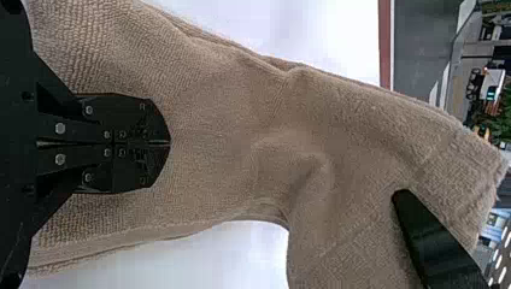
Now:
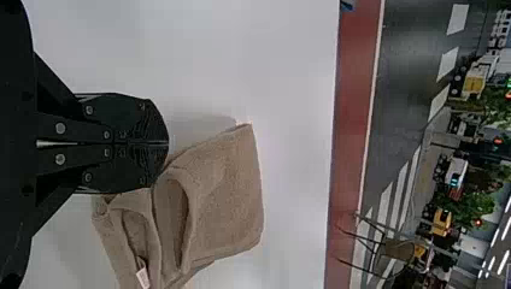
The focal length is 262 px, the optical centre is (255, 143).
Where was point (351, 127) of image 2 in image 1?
hidden
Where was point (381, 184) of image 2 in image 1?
hidden
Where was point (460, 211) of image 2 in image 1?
[500, 125]
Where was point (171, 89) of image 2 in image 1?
out of view
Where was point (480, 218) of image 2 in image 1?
out of view
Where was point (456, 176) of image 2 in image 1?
[492, 89]
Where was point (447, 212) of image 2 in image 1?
[484, 130]
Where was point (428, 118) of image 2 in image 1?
[456, 29]
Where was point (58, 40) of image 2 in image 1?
out of view
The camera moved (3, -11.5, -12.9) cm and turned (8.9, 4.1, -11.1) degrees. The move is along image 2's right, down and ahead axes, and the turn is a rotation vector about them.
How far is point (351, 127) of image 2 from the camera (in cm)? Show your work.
Same point in image 1: hidden, so can't triangulate
Depth ≈ 282.7 cm
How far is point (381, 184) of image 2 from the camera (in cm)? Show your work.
Same point in image 1: hidden, so can't triangulate
Depth ≈ 414.6 cm
